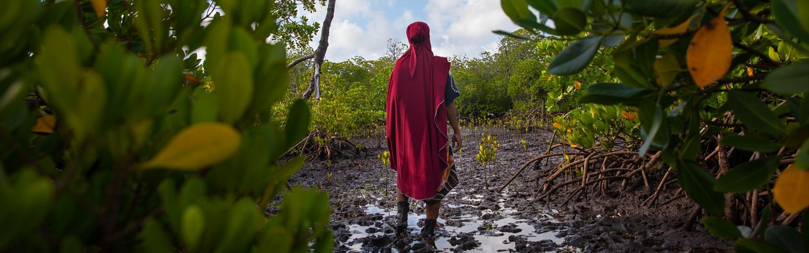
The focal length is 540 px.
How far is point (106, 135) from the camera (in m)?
1.08
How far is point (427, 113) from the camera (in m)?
4.14
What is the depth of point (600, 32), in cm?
132.6
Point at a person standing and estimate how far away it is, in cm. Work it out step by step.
Pixel: (420, 127)
Edge pixels: (420, 22), (422, 236)
Apparent size = sqrt((422 - 420)^2 + (236 - 22)^2) = 214 px
True size: about 163.0 cm
Distance from the camera = focal length * true size / apparent size = 540 * 163.0 / 214 = 411.3 cm
